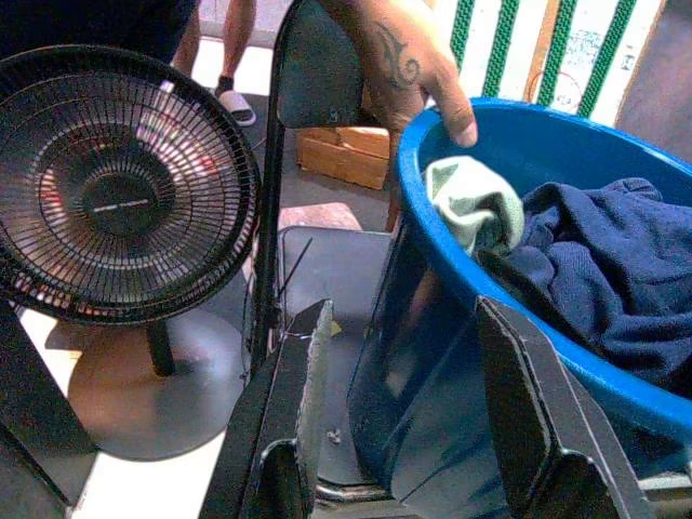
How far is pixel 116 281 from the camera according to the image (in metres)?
0.568

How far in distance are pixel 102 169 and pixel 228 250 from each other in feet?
0.603

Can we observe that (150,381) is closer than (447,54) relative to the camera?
No

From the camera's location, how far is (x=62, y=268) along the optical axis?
53.5cm

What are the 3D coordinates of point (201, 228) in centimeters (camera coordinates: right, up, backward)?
(-20.8, 4.1, -58.9)

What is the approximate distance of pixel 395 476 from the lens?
36.3 cm

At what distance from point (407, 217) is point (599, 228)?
171 millimetres

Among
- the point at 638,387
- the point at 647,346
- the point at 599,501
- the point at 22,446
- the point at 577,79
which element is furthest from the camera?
the point at 22,446

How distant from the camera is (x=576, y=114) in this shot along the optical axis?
443mm

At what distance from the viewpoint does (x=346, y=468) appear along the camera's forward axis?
0.432m

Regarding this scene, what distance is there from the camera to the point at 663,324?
260 millimetres

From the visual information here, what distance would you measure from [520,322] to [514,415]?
0.020 m

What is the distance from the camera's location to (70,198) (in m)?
0.511

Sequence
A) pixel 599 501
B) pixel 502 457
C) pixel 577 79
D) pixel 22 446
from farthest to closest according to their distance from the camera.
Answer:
pixel 22 446, pixel 577 79, pixel 502 457, pixel 599 501

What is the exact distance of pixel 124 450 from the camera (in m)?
0.754

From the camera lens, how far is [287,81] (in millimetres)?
468

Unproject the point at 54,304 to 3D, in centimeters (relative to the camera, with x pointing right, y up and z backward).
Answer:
(-38.2, -5.8, -54.5)

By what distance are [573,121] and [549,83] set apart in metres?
0.048

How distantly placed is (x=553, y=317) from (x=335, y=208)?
109.4cm

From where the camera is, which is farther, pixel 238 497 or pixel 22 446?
pixel 22 446

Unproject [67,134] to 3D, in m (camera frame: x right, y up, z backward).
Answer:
(-0.325, 0.140, -0.484)

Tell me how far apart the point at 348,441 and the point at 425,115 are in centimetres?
33.1

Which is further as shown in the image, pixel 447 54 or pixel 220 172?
pixel 220 172
